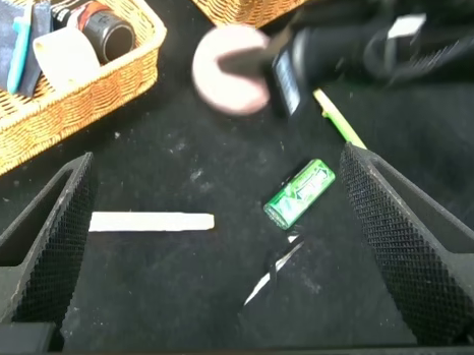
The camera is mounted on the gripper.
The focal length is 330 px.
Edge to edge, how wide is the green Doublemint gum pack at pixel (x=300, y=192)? 3.0 cm
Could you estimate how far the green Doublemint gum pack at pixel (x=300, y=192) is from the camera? 32.7 cm
